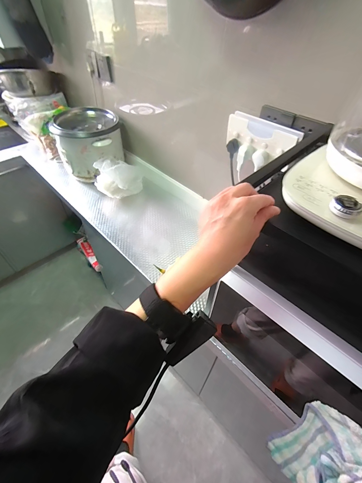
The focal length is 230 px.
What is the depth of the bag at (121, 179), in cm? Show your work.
Edges: (94, 182), (142, 182)
Real size ≈ 19.2 cm
Size in the image = 142 − 94 = 48 px
Depth = focal length × real size ÷ size in the image = 230 × 19.2 ÷ 48 = 92.0 cm
